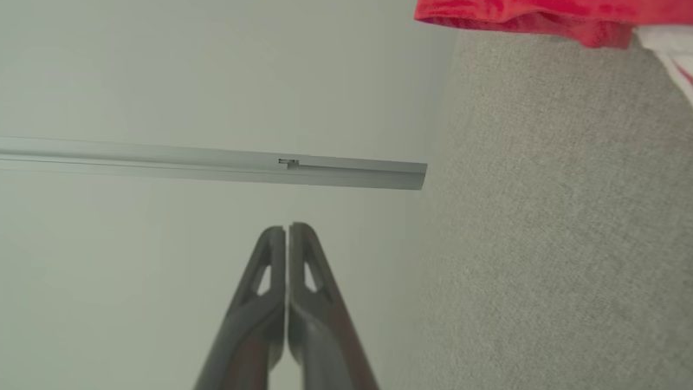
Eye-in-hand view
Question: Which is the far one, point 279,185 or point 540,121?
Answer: Point 279,185

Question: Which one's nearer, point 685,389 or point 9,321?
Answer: Point 685,389

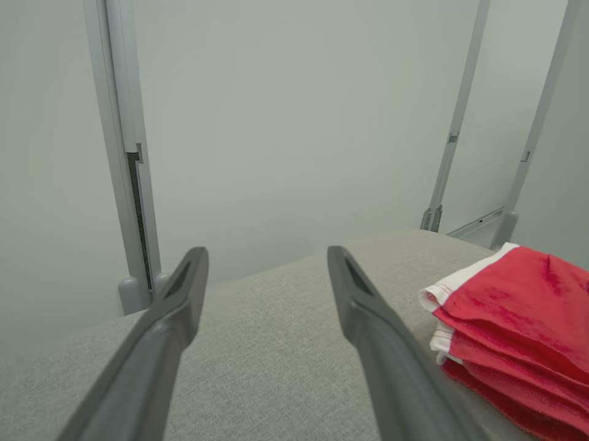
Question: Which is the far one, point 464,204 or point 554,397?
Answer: Point 464,204

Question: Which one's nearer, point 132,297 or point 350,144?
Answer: Point 132,297

